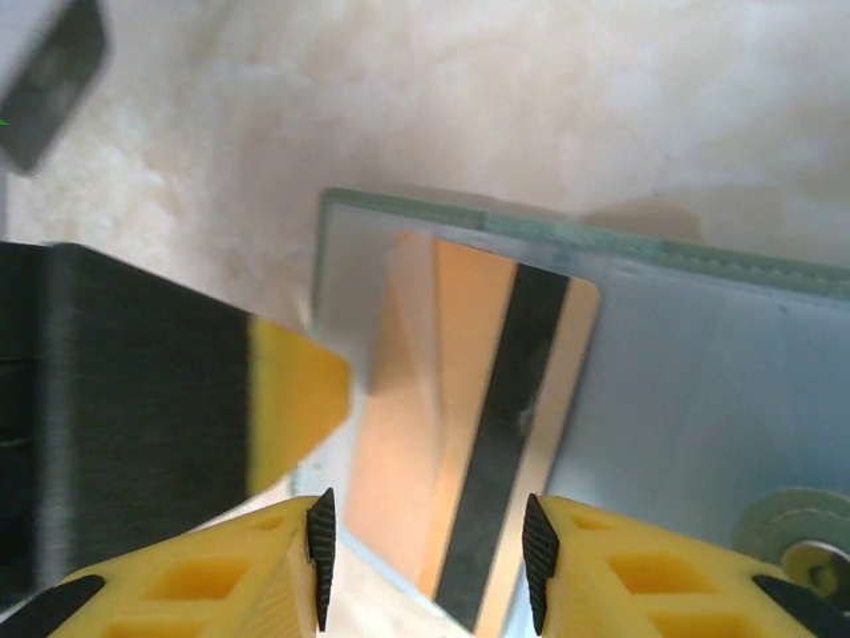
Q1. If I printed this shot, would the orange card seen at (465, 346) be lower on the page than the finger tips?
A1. no

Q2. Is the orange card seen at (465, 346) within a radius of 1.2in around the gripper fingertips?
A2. no

